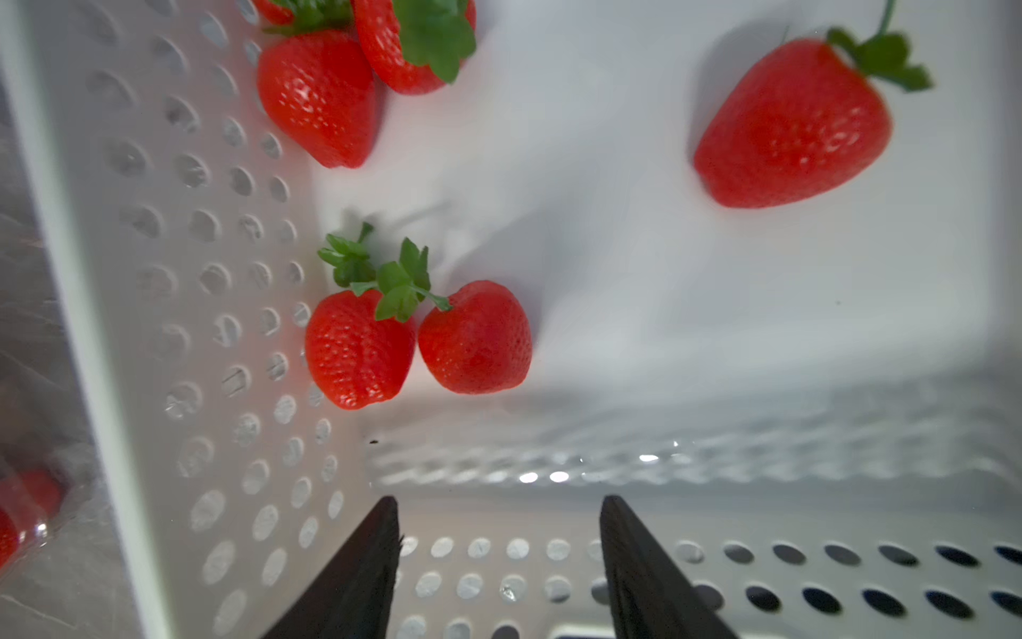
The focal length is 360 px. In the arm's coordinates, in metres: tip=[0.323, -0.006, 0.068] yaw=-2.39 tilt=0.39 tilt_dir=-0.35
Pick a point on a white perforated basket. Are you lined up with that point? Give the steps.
White perforated basket: pixel (772, 380)
Spot straight below the gripper: (527, 424)
Error right in the image ~ 0.090 m
Error up in the image ~ 0.024 m
Image right, in the arm's axes = (cos(yaw), sin(yaw)) = (cos(-2.39), sin(-2.39)) = (-0.731, -0.683)
Image up, in the arm's axes = (-sin(yaw), cos(yaw)) = (0.683, -0.731)
Move = error right * image right + error up * image up = 0.090 * (-0.731, -0.683) + 0.024 * (0.683, -0.731) = (-0.049, -0.079) m
Target = tip + move = (0.323, -0.006) + (-0.049, -0.079) = (0.274, -0.085) m
Distance to move = sqrt((-0.049)**2 + (-0.079)**2) = 0.093 m
Lined up (within 0.02 m)? 0.093 >= 0.02, so no
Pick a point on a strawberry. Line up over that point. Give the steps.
Strawberry: pixel (800, 127)
Spot straight below the gripper: (527, 424)
Error right in the image ~ 0.073 m
Error up in the image ~ 0.096 m
Image right, in the arm's axes = (cos(yaw), sin(yaw)) = (cos(-2.39), sin(-2.39)) = (-0.731, -0.683)
Image up, in the arm's axes = (-sin(yaw), cos(yaw)) = (0.683, -0.731)
Move = error right * image right + error up * image up = 0.073 * (-0.731, -0.683) + 0.096 * (0.683, -0.731) = (0.012, -0.120) m
Target = tip + move = (0.323, -0.006) + (0.012, -0.120) = (0.335, -0.126) m
Distance to move = sqrt(0.012**2 + (-0.120)**2) = 0.121 m
Lined up to begin with (within 0.02 m)? 0.121 >= 0.02, so no
